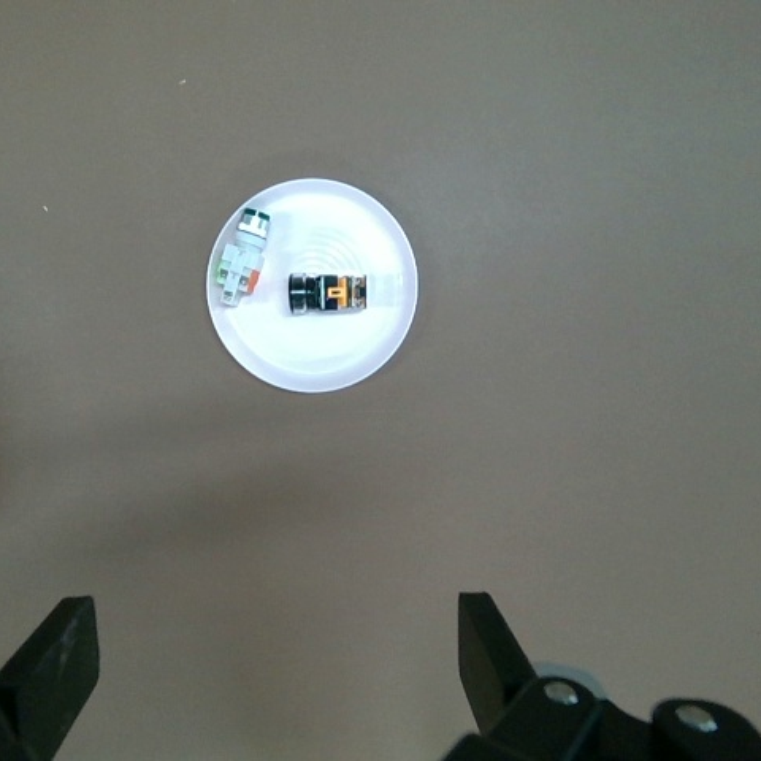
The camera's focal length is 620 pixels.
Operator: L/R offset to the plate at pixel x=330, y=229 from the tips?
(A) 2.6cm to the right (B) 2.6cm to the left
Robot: A
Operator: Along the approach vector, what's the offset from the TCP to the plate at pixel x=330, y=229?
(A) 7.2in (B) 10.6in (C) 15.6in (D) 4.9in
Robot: C
